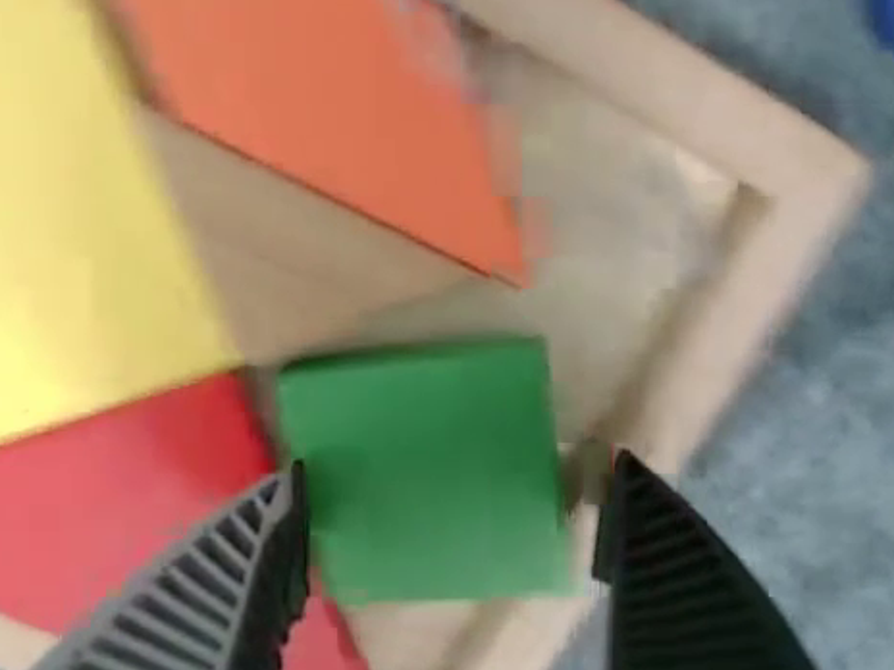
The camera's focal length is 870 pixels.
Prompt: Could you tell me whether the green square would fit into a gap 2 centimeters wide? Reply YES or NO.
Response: NO

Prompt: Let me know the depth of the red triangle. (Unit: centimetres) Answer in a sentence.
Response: It's about 12.2 centimeters away.

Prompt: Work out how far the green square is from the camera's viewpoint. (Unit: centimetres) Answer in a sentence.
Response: Its depth is about 12.0 centimeters.

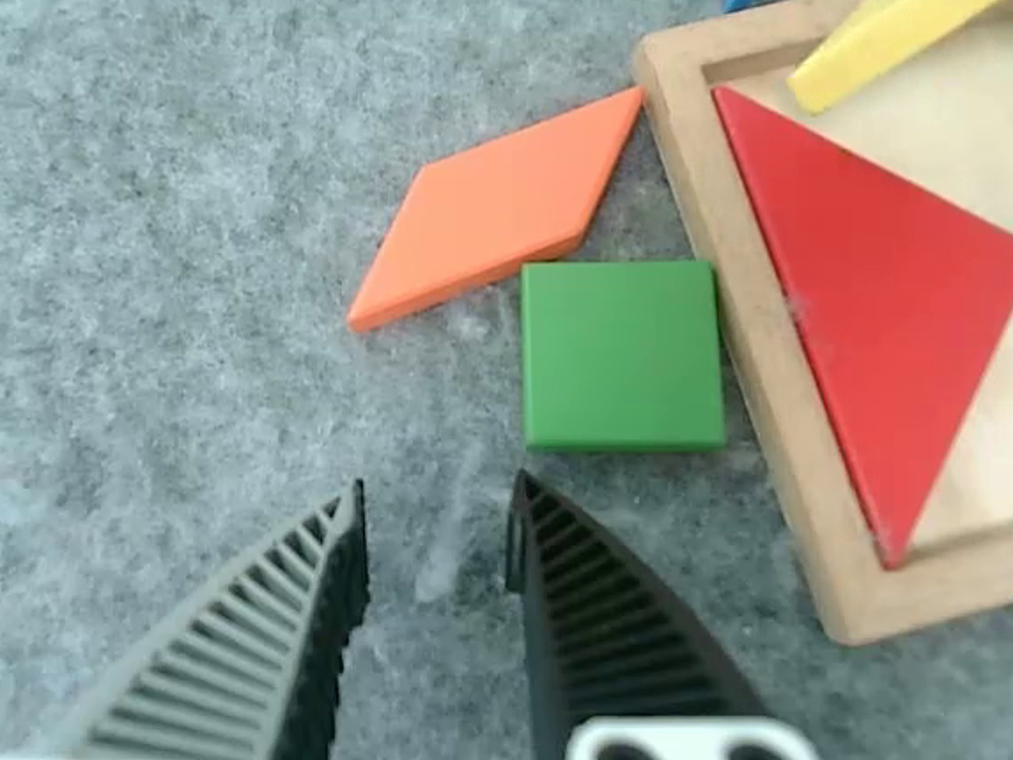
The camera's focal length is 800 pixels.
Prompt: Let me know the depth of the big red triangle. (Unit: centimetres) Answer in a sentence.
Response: It's about 14.8 centimeters away.

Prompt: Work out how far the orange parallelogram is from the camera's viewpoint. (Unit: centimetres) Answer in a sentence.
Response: Its depth is about 15.6 centimeters.

